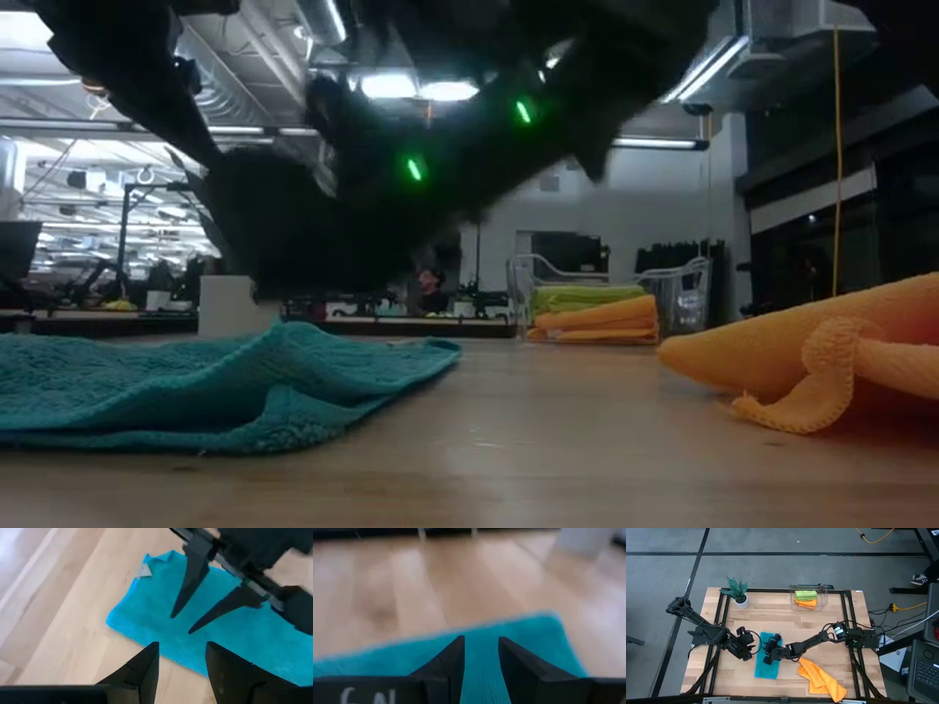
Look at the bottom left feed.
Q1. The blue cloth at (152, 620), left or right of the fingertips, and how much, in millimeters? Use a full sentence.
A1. The side-to-side move that centers the gripper on the blue cloth at (152, 620) is 29 millimeters left.

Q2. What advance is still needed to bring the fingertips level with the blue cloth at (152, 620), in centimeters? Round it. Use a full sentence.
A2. The forward distance from the fingertips along the gripper's axis to the blue cloth at (152, 620) is 14 centimeters.

